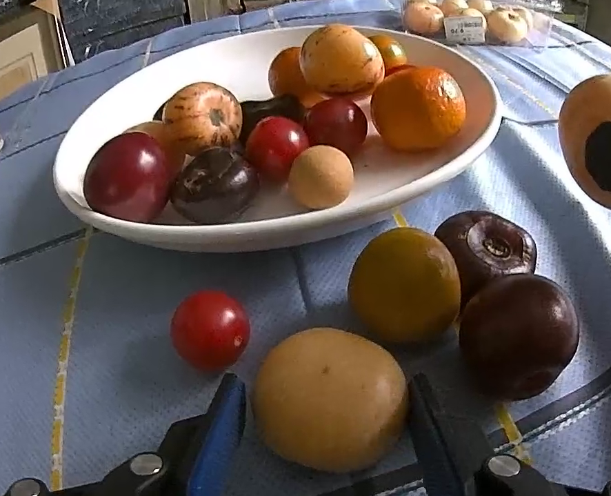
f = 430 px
Operator: Is the gap between the camera and the tan fruit at pixel <330, 418> smaller than 20 centimetres? Reply YES or NO.
Robot: YES
Operator: Is the gap between the camera and the spot at <1, 426> smaller than 21 centimetres? Reply YES or NO.
Robot: YES
Operator: Is the gap between the camera and the spot at <436, 333> smaller than 20 centimetres? Reply YES or NO.
Robot: YES
Operator: Is the gap between the camera and the spot at <397, 105> smaller than 30 centimetres? Reply YES or NO.
Robot: YES
Operator: Is the gap between the camera and the spot at <297, 74> smaller than 10 centimetres? Reply YES or NO.
Robot: NO
